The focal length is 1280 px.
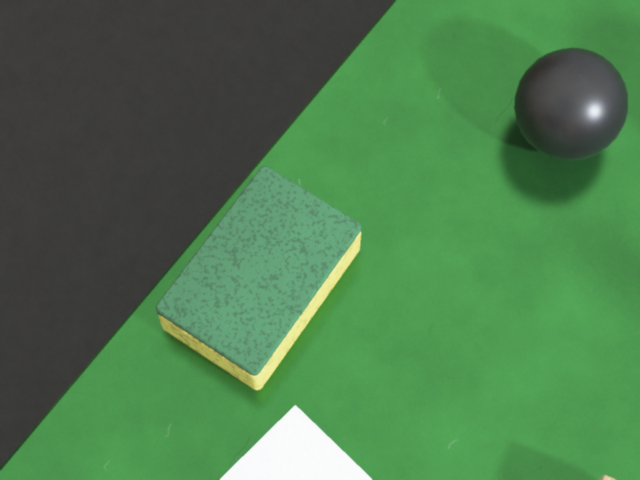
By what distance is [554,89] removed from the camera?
0.730m

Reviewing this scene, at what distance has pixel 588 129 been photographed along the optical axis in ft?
2.400

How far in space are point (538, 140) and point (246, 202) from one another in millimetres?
175

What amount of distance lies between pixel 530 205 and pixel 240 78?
88.7cm

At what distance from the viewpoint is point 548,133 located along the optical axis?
29.07 inches

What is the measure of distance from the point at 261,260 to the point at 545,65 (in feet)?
0.657

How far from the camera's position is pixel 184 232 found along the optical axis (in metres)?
1.531

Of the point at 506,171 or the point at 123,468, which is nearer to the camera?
the point at 123,468

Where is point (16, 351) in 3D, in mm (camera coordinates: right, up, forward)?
(-351, -129, 1475)

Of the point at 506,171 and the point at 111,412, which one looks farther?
the point at 506,171

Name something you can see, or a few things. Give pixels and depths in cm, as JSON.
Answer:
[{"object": "ball", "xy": [571, 104], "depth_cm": 72.7}]

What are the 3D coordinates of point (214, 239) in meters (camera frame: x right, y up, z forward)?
(-0.060, 0.000, 0.725)

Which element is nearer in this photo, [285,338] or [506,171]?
[285,338]

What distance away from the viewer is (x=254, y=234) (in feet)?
2.382

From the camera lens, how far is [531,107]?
740mm

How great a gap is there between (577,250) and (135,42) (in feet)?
3.232

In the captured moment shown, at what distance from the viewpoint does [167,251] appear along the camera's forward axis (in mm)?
1522

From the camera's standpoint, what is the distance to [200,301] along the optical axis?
27.99 inches
